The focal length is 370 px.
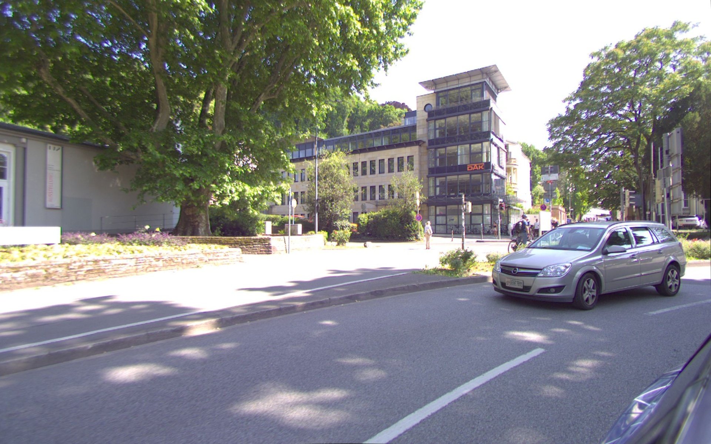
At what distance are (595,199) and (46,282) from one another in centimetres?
5162

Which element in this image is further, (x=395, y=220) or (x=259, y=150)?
(x=395, y=220)

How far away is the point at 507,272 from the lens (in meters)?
6.97

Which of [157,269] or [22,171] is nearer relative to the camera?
[157,269]

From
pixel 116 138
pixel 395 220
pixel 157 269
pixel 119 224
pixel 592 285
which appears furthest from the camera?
pixel 395 220

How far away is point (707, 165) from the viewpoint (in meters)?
30.3

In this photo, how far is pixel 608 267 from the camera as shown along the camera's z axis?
6.44 meters

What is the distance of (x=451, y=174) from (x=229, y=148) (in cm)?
2934

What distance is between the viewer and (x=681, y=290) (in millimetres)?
7445

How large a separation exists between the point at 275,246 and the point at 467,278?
9.64m

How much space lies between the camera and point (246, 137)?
20295mm

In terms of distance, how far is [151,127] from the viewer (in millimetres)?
19034

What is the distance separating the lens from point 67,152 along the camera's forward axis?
63.4 ft

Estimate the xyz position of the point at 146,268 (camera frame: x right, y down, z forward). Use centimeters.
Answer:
(-557, 133, 1003)

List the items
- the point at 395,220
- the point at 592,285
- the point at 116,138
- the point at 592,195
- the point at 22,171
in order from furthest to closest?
1. the point at 592,195
2. the point at 395,220
3. the point at 116,138
4. the point at 22,171
5. the point at 592,285

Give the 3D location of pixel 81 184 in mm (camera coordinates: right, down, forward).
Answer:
(-14601, -1763, 19919)

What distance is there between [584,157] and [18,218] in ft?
143

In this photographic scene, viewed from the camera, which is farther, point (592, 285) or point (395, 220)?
point (395, 220)

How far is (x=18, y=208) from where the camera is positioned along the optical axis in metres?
17.4

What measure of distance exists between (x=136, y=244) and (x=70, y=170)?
1222cm

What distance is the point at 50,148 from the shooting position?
18.4 meters

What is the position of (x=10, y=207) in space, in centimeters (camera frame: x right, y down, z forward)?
(-1598, -49, 1724)

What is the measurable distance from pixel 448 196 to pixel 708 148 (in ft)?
71.1
